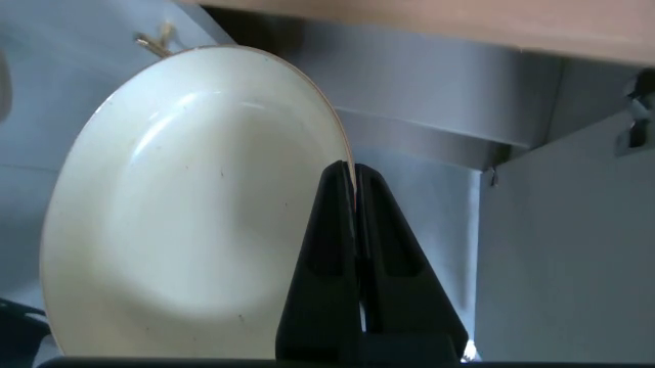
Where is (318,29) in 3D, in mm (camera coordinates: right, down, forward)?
(-11, -255, 556)

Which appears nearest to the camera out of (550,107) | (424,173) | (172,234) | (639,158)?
(172,234)

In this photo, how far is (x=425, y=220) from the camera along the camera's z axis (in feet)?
2.94

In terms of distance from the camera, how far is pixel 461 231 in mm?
877

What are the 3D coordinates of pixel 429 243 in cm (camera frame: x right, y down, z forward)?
(27.6, 16.3, 89.1)

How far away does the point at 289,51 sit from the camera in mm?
569

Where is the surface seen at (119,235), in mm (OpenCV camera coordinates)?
(-112, 29, 183)

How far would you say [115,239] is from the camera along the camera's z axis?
7.15 inches

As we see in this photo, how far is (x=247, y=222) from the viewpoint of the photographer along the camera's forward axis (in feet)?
0.58

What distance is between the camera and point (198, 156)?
186mm

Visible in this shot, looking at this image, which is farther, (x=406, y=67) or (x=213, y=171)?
(x=406, y=67)

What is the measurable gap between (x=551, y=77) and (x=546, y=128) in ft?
0.25

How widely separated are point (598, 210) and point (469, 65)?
0.957ft

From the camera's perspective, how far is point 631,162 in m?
0.26

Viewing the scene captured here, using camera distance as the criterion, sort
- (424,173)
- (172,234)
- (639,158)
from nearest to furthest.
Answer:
1. (172,234)
2. (639,158)
3. (424,173)

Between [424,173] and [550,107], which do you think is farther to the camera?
[424,173]

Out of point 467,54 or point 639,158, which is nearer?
point 639,158

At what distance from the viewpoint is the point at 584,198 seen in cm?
32.2

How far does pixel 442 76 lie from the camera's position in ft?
1.68

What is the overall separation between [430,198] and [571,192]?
54.5 cm

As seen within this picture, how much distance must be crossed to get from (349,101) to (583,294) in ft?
1.27

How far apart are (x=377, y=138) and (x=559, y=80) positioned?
0.38 meters

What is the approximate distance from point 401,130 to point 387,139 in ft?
0.13
